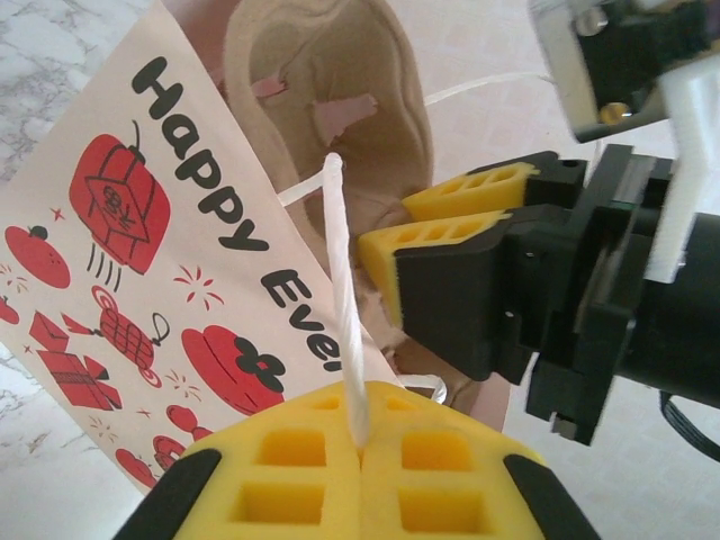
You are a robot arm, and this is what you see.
Relative to the camera, the spot at [259, 332] sits at a depth of 14.2 centimetres.
The camera depth at the spot at [536, 92] is 51.4 centimetres.
A string stretched from the spot at [96, 312] to the spot at [71, 433] would measure 17.3 centimetres.
The depth of the spot at [604, 397] is 11.5 centimetres.
Out of the spot at [71, 433] and the spot at [235, 299], closest to the camera is the spot at [235, 299].
The depth of the spot at [96, 312] is 18.3 centimetres.
The distance from the camera to the spot at [636, 471] is 60.2 centimetres.
